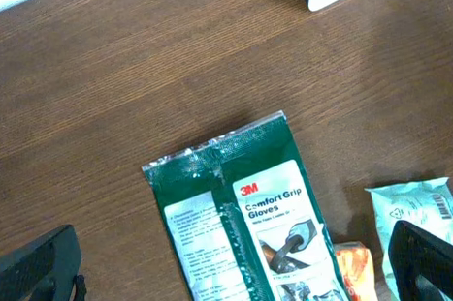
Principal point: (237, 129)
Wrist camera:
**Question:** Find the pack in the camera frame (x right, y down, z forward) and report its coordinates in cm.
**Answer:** (0.8, 7.5, 27.3)

